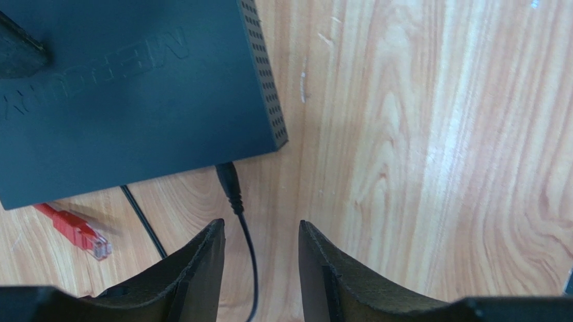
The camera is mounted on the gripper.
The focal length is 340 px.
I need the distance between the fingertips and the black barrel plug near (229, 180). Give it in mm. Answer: 27 mm.
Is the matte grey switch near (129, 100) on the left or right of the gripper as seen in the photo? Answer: Left.
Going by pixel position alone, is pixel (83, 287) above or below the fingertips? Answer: Below.
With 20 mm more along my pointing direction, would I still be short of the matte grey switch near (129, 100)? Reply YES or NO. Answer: YES.
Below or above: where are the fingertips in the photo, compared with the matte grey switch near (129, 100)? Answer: Below.
